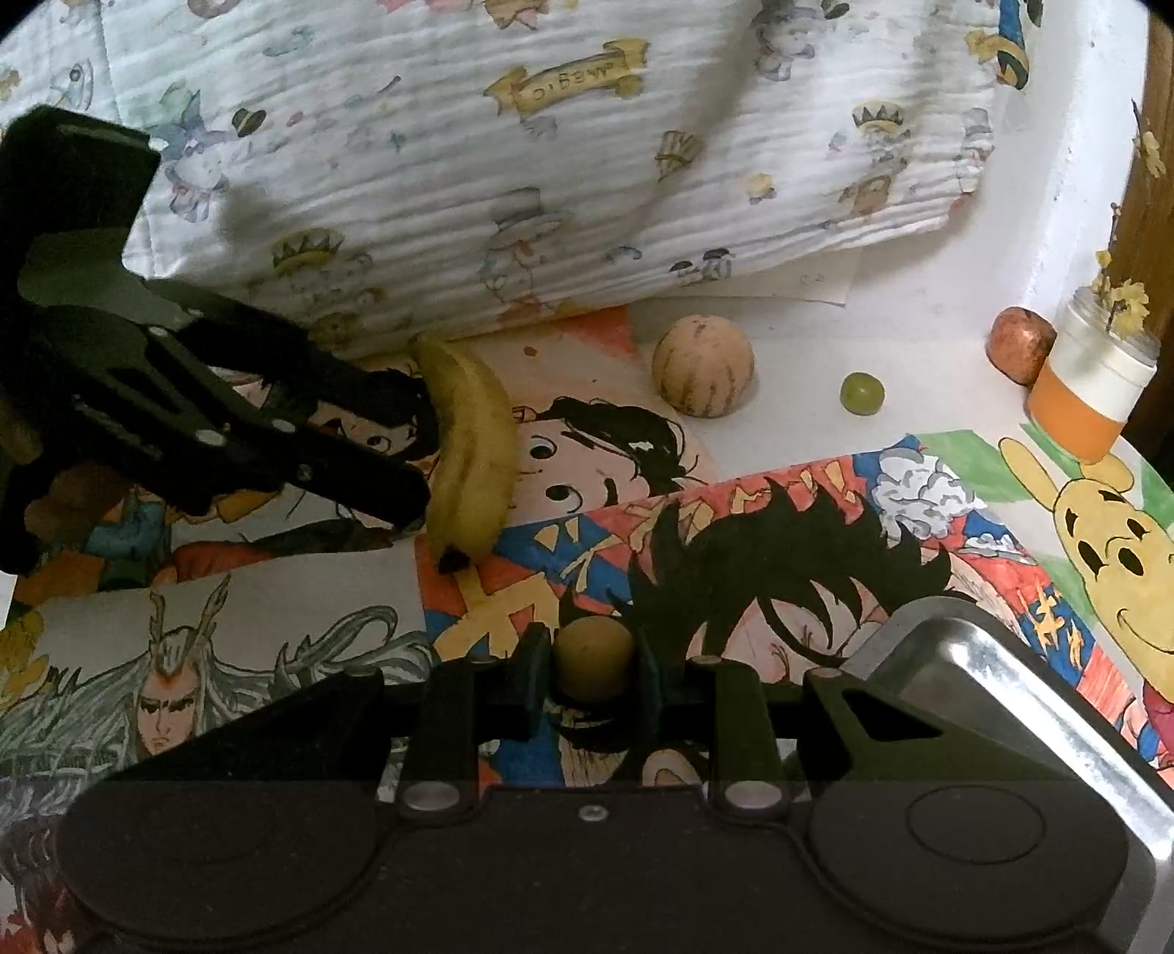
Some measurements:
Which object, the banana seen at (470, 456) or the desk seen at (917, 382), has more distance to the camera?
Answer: the desk
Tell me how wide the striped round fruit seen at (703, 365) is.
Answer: 52 millimetres
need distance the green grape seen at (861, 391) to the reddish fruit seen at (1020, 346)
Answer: 194 millimetres
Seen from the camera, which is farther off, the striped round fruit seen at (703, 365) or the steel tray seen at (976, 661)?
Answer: the striped round fruit
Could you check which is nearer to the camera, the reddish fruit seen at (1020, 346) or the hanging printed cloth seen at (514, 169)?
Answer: the hanging printed cloth
